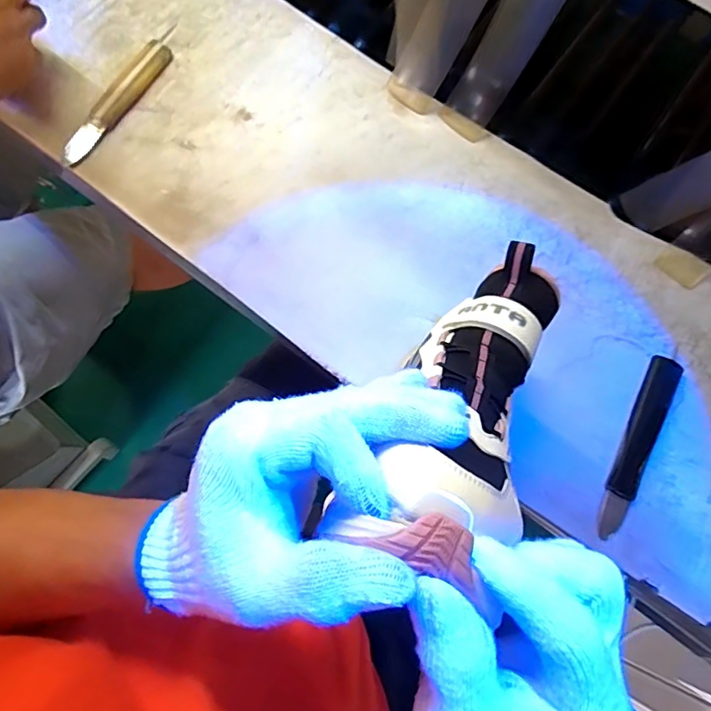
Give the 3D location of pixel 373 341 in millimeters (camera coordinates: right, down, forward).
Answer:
(16, -13, 486)

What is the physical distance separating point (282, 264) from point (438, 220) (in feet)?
0.519

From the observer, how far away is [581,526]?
0.446m

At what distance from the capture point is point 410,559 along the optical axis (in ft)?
0.702

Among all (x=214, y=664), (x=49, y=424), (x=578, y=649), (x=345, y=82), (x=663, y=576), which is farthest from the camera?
(x=49, y=424)

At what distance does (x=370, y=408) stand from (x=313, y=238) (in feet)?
1.005

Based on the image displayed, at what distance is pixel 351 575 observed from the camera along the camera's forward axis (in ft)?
0.651

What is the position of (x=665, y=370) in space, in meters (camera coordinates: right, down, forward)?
(0.276, 0.014, 0.484)

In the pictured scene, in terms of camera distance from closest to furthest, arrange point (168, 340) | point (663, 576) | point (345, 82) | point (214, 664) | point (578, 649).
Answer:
point (578, 649) < point (214, 664) < point (663, 576) < point (345, 82) < point (168, 340)

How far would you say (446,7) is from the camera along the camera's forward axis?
1.544 feet

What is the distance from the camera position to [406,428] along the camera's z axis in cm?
23.6

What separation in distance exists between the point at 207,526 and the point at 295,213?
14.08 inches

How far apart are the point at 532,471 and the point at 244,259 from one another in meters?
0.323

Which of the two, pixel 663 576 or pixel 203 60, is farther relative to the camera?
pixel 203 60

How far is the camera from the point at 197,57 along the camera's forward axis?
55.5cm

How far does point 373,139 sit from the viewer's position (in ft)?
1.778

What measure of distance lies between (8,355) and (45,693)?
1.662 ft

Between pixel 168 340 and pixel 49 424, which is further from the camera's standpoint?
pixel 168 340

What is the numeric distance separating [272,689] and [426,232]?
1.305ft

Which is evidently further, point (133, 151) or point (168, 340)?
point (168, 340)

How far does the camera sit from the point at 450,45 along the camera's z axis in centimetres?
49.6

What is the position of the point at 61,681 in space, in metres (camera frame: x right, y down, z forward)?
(-0.154, 0.170, 0.269)

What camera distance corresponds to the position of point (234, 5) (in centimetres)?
57.4
